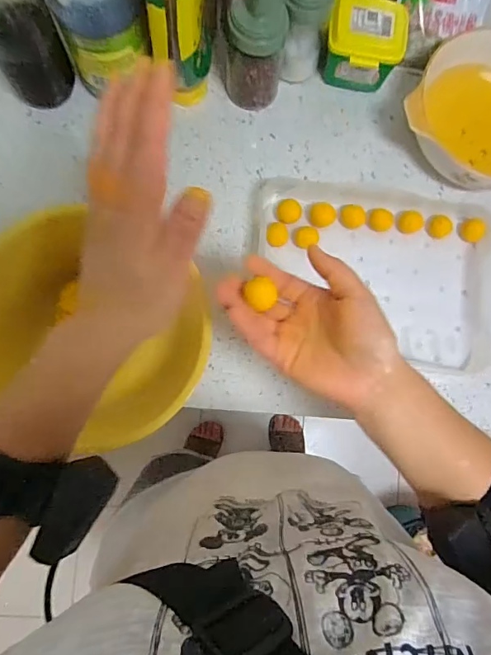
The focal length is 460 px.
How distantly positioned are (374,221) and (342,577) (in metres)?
0.446

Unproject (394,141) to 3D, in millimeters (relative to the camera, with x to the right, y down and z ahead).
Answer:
(197, -242, 615)

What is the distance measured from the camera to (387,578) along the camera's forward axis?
0.211 meters

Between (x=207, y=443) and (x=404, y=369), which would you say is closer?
(x=404, y=369)

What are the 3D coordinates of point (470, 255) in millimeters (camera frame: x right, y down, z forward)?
(286, -90, 575)

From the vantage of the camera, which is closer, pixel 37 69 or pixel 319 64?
pixel 37 69

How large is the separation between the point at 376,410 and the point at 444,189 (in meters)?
0.394

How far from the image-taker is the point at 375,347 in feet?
1.072

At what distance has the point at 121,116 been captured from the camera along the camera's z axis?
0.290 metres

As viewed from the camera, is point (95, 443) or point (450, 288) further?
point (450, 288)

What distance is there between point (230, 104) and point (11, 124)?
10.37 inches

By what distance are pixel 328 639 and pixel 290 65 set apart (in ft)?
2.039

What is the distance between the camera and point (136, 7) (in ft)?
1.619

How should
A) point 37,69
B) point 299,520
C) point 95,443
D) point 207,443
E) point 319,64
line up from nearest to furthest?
point 299,520
point 95,443
point 37,69
point 319,64
point 207,443

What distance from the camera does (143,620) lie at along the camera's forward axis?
19.7 cm

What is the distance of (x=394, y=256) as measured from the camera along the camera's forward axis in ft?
1.872

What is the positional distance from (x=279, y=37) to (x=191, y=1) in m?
0.114

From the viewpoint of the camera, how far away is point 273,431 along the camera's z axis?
1.322 meters

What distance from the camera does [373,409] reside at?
327 millimetres

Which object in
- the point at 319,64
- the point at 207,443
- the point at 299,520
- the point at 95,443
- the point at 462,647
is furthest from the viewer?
the point at 207,443

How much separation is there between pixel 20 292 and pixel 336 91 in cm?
46.2

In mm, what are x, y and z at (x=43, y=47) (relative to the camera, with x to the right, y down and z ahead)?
(-206, -285, 514)

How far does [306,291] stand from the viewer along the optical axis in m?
0.380
